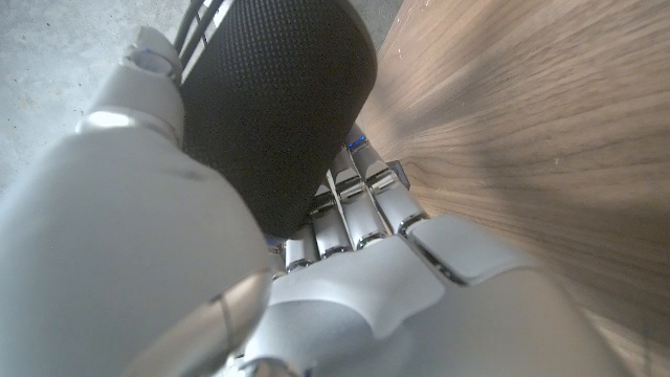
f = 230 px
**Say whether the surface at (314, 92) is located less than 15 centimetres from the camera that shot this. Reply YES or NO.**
YES

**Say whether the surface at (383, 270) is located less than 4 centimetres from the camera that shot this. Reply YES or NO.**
NO

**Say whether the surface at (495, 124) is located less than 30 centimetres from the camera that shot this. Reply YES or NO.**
YES

